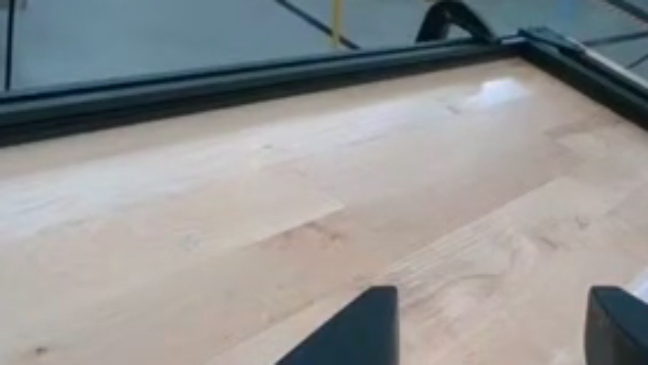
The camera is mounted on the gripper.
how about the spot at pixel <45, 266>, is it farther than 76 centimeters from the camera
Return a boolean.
false
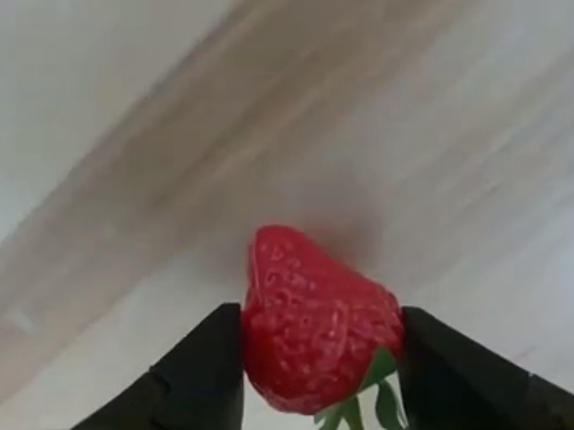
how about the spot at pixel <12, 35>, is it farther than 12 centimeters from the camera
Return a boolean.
false
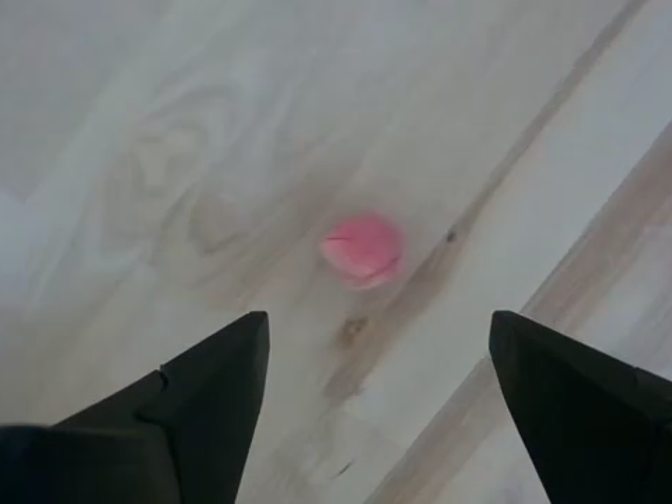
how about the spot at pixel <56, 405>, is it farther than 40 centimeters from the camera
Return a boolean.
false
